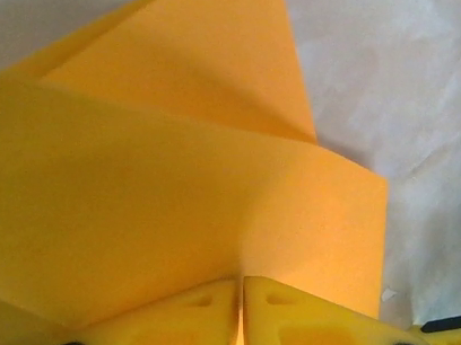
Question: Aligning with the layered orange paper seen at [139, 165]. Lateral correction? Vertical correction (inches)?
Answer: left: 0.6 inches and up: 1.5 inches

